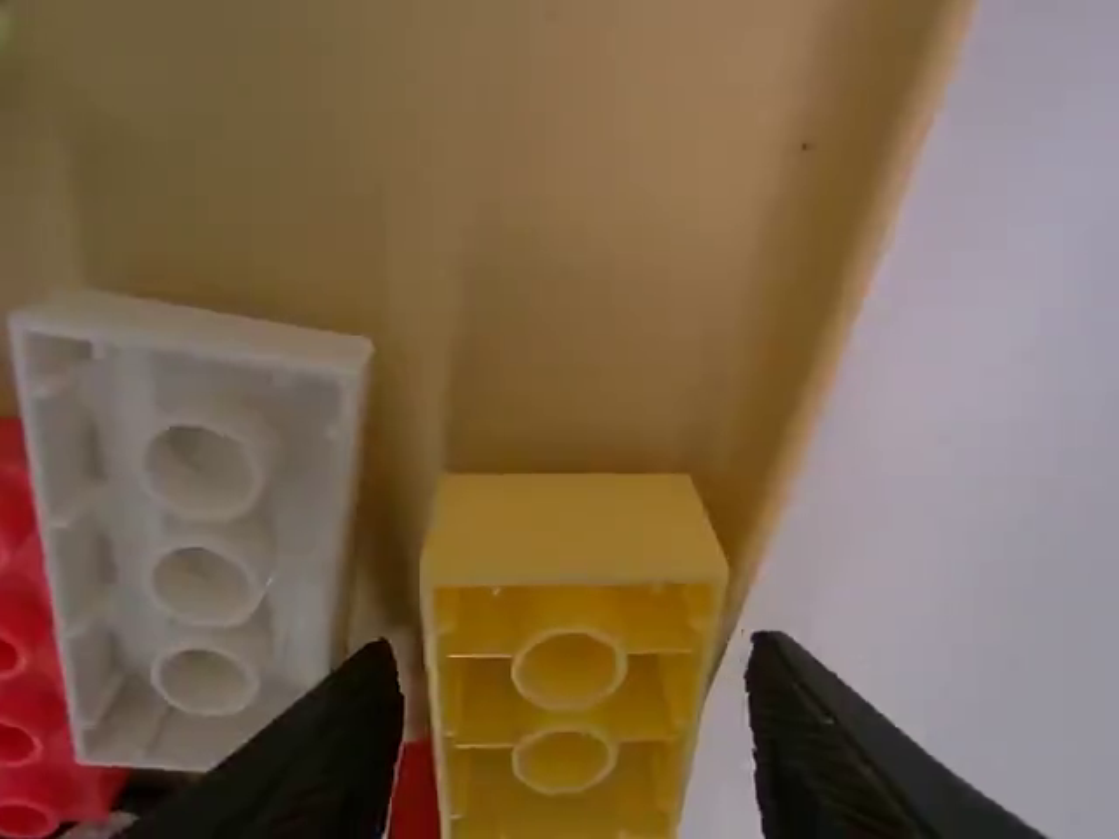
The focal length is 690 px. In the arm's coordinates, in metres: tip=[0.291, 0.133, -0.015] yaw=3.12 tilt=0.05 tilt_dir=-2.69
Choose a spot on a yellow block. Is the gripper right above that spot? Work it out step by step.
Yellow block: at (576, 528)
Going straight down, the gripper lands at: (577, 673)
Error right in the image ~ -0.001 m
Error up in the image ~ 0.029 m
Image right, in the arm's axes = (cos(yaw), sin(yaw)) = (cos(3.12), sin(3.12)) = (-1.000, 0.022)
Image up, in the arm's axes = (-sin(yaw), cos(yaw)) = (-0.022, -1.000)
Move = error right * image right + error up * image up = -0.001 * (-1.000, 0.022) + 0.029 * (-0.022, -1.000) = (0.000, -0.029) m
New position = tip + move = (0.291, 0.133) + (0.000, -0.029) = (0.291, 0.104) m
Length of the move = sqrt(0.000**2 + (-0.029)**2) = 0.029 m
Lined up (within 0.02 m)? 0.029 >= 0.02, so no
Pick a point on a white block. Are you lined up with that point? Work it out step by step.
White block: at (205, 525)
Going straight down, the gripper lands at: (577, 673)
Error right in the image ~ -0.045 m
Error up in the image ~ 0.027 m
Image right, in the arm's axes = (cos(yaw), sin(yaw)) = (cos(3.12), sin(3.12)) = (-1.000, 0.022)
Image up, in the arm's axes = (-sin(yaw), cos(yaw)) = (-0.022, -1.000)
Move = error right * image right + error up * image up = -0.045 * (-1.000, 0.022) + 0.027 * (-0.022, -1.000) = (0.044, -0.028) m
New position = tip + move = (0.291, 0.133) + (0.044, -0.028) = (0.335, 0.105) m
Length of the move = sqrt(0.044**2 + (-0.028)**2) = 0.052 m
Lined up (within 0.02 m)? 0.052 >= 0.02, so no
